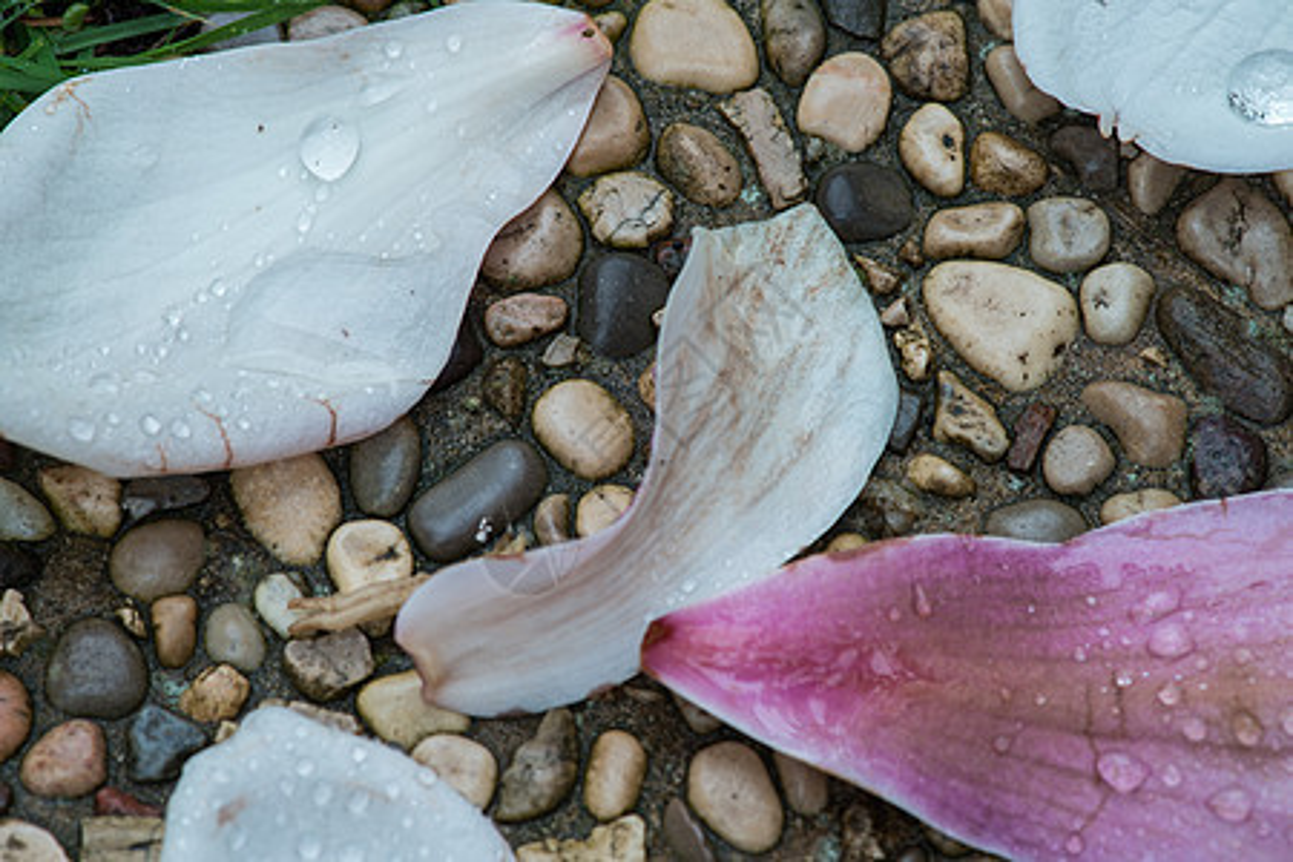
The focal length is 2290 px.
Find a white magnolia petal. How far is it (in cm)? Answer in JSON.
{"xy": [702, 487], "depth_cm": 29.8}
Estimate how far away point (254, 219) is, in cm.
30.7
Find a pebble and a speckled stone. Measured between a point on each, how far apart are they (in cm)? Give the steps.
Pebble: pixel (1001, 320), depth ≈ 31.9 cm
Speckled stone: pixel (478, 501), depth ≈ 30.9 cm
Difference in the image plane ≈ 7.6 cm
Depth difference = 31.9 − 30.9 = 1.0 cm
Distance = √(difference in the image plane² + depth difference²) = √(7.6² + 1.0²) = 7.7 cm
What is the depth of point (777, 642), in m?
0.28
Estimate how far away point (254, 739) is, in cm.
29.1
